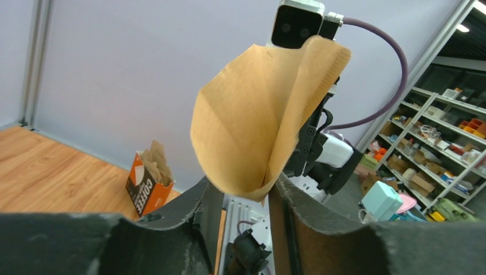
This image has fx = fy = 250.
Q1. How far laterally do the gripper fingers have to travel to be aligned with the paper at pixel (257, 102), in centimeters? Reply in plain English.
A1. 0.6 cm right or so.

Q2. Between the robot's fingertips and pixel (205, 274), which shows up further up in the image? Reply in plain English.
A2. In the image, the robot's fingertips appear further up.

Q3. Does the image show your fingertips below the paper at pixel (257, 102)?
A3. Yes.

